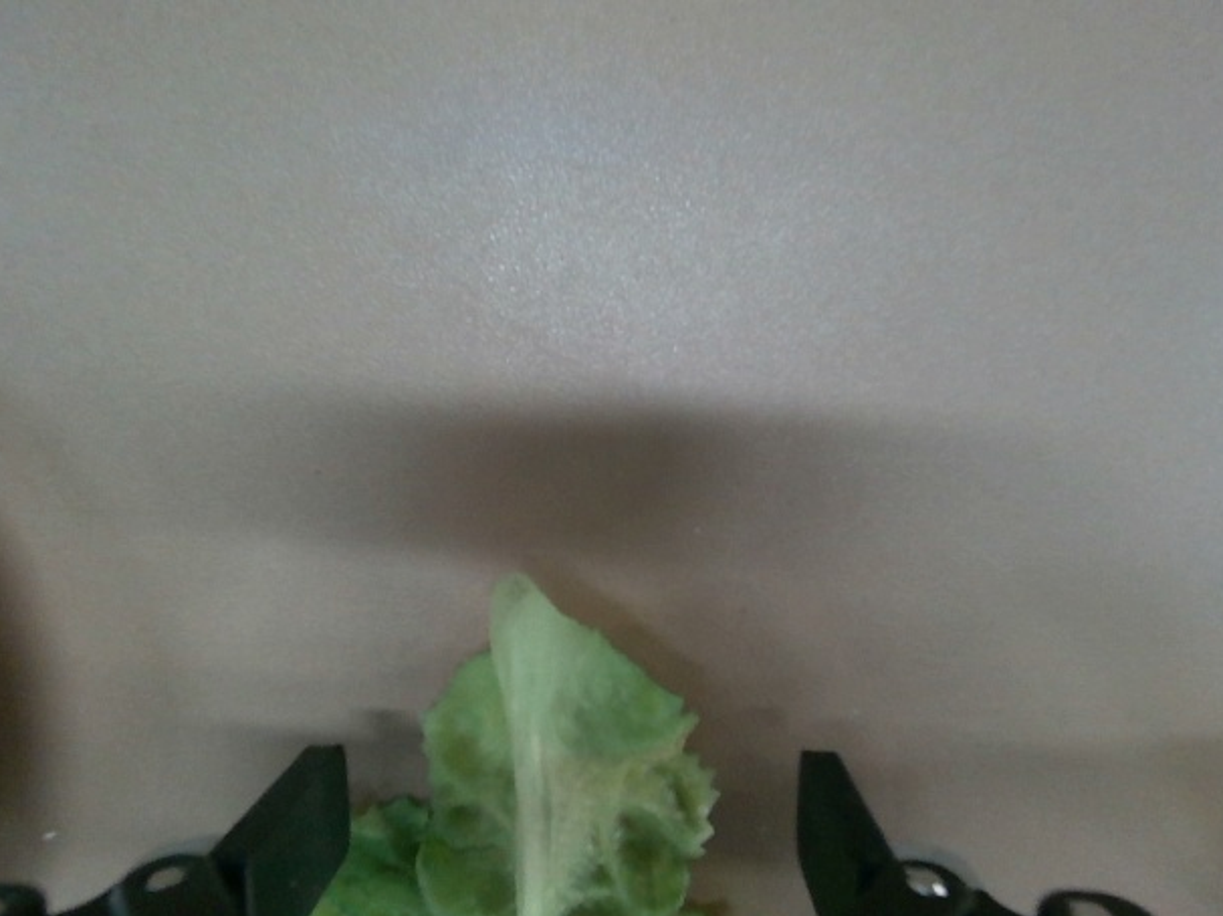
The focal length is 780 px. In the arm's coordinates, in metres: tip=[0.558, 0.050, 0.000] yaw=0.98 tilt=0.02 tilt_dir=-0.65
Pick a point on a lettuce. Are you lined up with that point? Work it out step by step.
Lettuce: at (553, 846)
Where the gripper would land: (581, 771)
Gap right in the image ≈ -0.005 m
Gap up in the image ≈ -0.007 m
Image right, in the arm's axes = (cos(yaw), sin(yaw)) = (cos(0.98), sin(0.98)) = (0.557, 0.830)
Image up, in the arm's axes = (-sin(yaw), cos(yaw)) = (-0.830, 0.557)
Move = gap right × image right + gap up × image up = -0.005 × (0.557, 0.830) + (-0.007) × (-0.830, 0.557) = (0.003, -0.008) m
New position = tip + move = (0.558, 0.050) + (0.003, -0.008) = (0.561, 0.042) m
Length of the move = √(0.003² + (-0.008)²) = 0.009 m
Lined up (within 0.02 m)? 0.009 < 0.02, so yes
